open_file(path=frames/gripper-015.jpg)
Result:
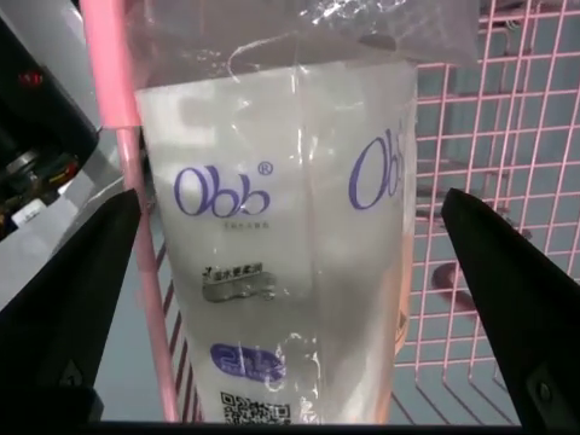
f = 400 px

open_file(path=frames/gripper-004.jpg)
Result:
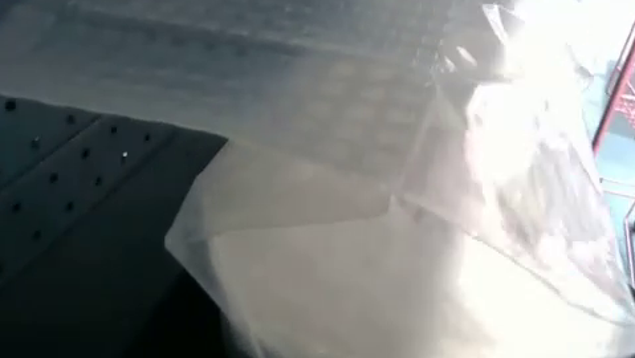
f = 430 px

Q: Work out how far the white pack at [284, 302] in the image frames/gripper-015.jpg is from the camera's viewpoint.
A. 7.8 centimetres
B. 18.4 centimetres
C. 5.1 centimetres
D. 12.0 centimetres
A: D
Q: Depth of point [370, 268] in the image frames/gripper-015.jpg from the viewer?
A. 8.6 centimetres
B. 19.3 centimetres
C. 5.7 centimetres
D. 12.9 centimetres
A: D
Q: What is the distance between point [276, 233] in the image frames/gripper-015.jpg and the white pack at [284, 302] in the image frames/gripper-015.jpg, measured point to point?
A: 2.2 centimetres.
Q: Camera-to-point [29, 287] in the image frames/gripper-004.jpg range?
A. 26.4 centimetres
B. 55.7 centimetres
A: A
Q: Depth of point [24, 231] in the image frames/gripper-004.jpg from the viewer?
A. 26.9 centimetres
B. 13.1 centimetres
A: A
